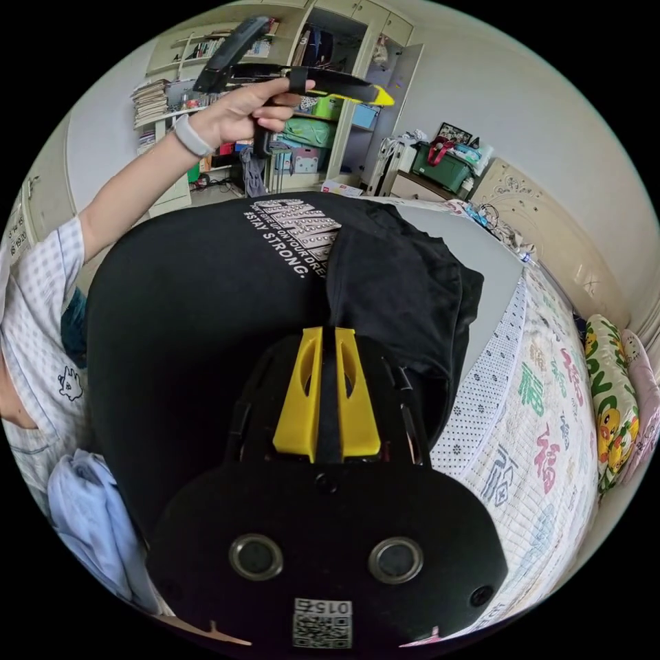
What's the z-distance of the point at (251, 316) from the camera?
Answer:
7.5 inches
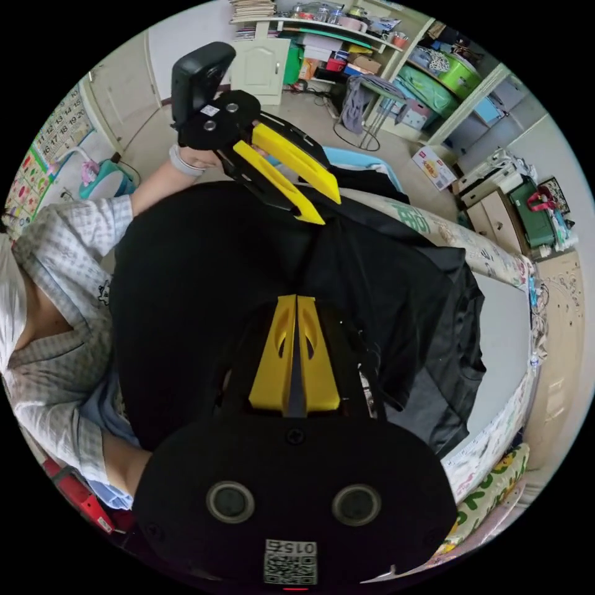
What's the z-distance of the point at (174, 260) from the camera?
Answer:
7.3 inches
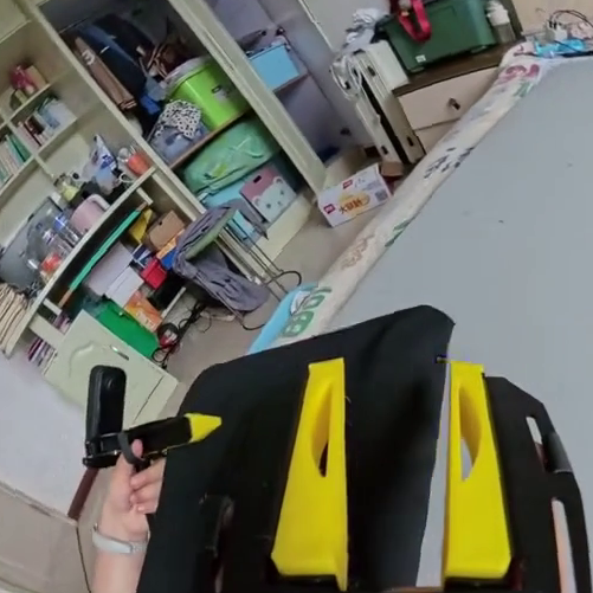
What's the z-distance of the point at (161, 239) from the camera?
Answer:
79.3 inches
